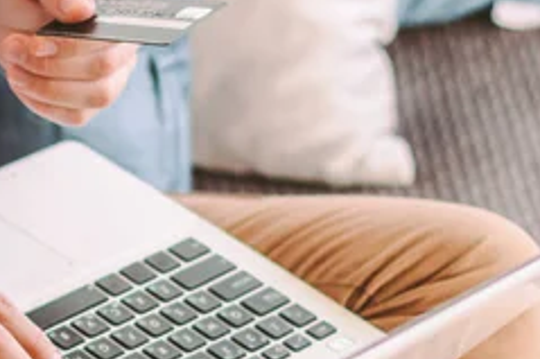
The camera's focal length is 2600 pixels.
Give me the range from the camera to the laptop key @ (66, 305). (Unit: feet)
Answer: 4.4 ft.
